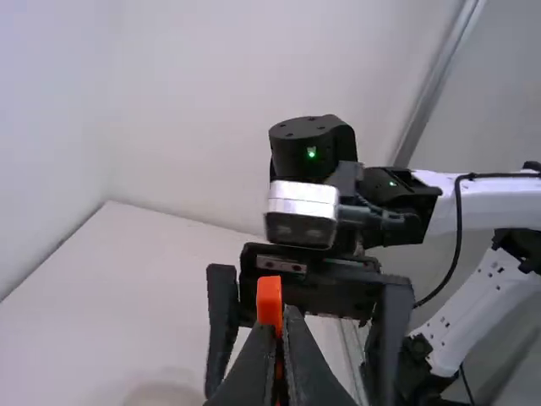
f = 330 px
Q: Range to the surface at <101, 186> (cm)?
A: 94.4 centimeters
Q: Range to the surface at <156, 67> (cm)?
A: 83.3 centimeters
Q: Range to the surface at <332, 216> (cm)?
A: 18.6 centimeters
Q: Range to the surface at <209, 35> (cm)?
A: 80.0 centimeters
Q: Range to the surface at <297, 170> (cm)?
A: 28.2 centimeters
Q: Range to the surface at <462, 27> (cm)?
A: 75.2 centimeters
